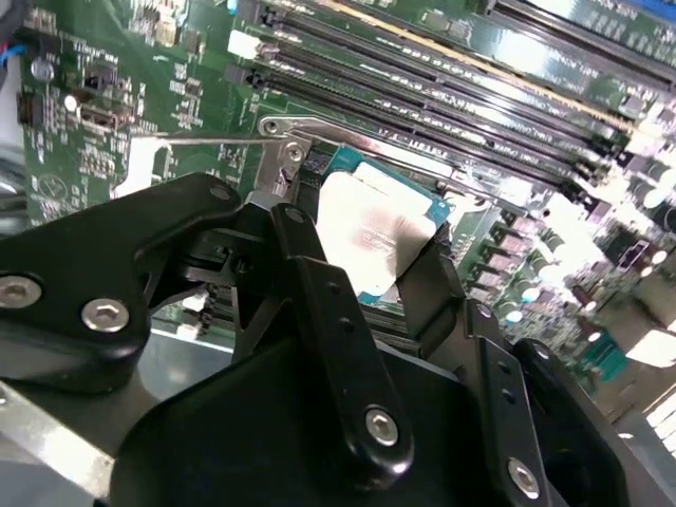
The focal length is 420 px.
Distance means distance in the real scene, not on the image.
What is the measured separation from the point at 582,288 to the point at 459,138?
104mm

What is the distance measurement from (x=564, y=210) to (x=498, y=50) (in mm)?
78

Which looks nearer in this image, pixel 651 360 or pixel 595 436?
pixel 595 436

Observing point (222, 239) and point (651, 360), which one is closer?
point (222, 239)

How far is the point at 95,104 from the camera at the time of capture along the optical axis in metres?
0.16

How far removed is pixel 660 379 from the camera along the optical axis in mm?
199

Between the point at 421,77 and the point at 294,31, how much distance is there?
0.05 metres

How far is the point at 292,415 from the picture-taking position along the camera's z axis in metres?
0.07

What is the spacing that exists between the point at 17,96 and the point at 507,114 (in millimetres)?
188

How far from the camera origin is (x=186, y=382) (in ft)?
0.66

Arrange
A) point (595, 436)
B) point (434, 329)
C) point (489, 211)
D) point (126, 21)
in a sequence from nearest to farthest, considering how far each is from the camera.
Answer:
point (595, 436), point (434, 329), point (126, 21), point (489, 211)

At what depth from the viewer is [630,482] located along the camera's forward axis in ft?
0.26

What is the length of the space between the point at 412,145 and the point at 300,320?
0.11m

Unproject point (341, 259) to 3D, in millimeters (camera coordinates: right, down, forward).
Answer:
(2, 3, 151)

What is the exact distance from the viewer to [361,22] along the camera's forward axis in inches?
5.72

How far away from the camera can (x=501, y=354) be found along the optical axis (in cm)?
9.5

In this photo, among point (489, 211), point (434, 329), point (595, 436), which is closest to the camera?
point (595, 436)

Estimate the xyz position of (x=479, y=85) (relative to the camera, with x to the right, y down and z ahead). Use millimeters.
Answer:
(53, -62, 156)

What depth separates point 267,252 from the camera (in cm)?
10.5

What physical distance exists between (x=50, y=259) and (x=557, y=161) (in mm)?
174

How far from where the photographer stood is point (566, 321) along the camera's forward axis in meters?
0.22

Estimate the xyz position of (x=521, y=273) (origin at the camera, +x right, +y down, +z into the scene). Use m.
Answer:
(0.090, 0.011, 0.203)
